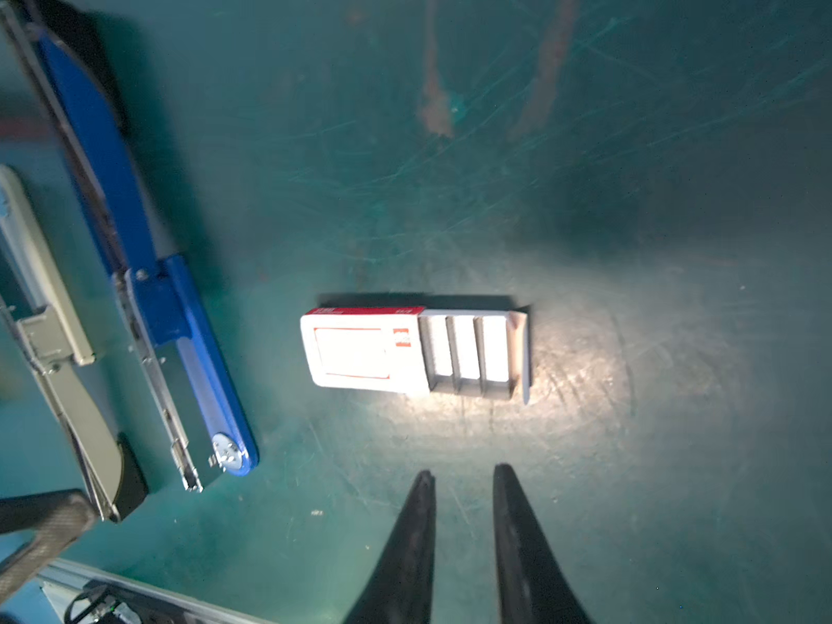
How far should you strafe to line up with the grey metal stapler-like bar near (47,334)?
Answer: Left by 12.7 inches.
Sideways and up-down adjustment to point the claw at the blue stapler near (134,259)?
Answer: Left by 7.3 inches and up by 0.4 inches.
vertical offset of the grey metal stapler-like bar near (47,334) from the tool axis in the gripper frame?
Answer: Down by 2.8 inches.
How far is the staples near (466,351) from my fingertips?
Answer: 2.9 inches.
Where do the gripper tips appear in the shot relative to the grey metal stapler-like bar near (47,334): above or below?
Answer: Below.
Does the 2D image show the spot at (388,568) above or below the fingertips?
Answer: Below.
